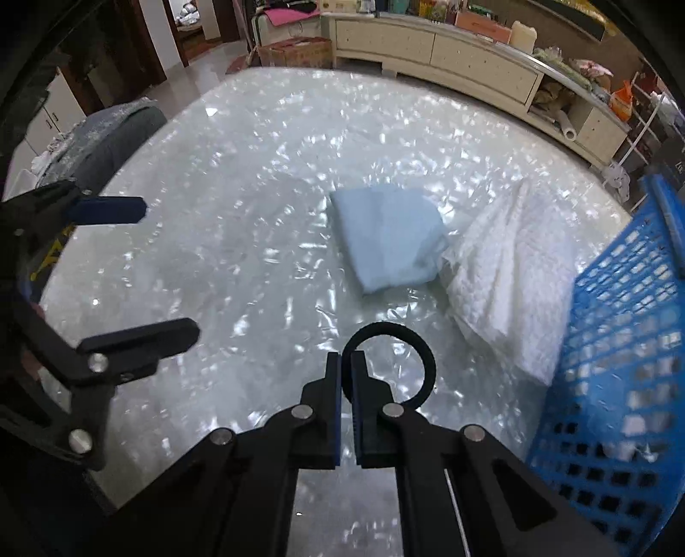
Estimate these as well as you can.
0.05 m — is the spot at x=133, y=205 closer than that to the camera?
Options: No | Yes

No

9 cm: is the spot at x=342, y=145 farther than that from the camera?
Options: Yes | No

Yes

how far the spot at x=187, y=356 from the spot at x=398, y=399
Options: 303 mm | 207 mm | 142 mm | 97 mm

142 mm

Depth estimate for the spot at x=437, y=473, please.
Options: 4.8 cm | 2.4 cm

4.8 cm

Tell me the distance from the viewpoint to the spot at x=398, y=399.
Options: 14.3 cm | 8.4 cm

14.3 cm

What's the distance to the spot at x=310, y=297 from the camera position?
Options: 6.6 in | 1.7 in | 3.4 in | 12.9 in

6.6 in

